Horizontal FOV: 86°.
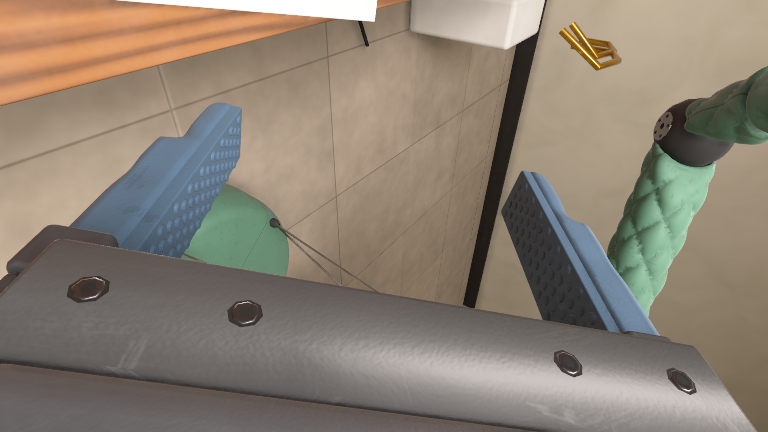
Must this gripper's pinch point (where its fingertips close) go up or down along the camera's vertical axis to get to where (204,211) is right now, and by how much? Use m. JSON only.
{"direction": "down", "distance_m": 0.018}

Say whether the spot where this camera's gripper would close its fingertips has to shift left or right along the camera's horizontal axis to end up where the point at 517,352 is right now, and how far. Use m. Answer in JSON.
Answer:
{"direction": "right", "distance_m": 0.022}

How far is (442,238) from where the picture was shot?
3.210 metres

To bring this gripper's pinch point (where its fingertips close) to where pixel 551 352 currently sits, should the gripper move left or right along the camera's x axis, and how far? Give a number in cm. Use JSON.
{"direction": "right", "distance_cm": 2.8}

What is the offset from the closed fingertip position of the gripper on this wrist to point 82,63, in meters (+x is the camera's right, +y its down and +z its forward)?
(-0.173, -0.069, 0.086)

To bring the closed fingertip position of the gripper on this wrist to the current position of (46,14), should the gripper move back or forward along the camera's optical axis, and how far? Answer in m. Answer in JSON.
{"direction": "forward", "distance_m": 0.065}

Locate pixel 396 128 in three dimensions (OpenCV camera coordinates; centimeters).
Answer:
(6.1, -42.9, 202.1)

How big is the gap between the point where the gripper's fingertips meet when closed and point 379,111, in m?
1.752

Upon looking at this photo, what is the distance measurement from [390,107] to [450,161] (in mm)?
952

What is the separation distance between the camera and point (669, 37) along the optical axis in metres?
2.450

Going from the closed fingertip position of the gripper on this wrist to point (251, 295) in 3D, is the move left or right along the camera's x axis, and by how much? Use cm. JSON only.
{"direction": "left", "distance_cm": 1.9}

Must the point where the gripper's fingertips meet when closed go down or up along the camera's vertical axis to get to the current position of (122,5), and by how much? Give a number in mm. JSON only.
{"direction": "up", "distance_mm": 105}

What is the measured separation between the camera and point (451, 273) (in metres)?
3.789

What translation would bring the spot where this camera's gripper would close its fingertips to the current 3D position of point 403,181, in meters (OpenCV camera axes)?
(0.109, -0.173, 2.145)

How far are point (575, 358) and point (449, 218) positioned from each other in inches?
123.53

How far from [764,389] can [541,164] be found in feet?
7.820

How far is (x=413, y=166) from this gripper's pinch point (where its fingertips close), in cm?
219.9

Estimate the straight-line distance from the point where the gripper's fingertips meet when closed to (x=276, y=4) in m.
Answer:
0.243

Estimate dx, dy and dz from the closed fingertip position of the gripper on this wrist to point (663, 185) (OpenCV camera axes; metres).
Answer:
(0.483, -0.033, 0.560)

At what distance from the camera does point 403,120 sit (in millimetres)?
2047
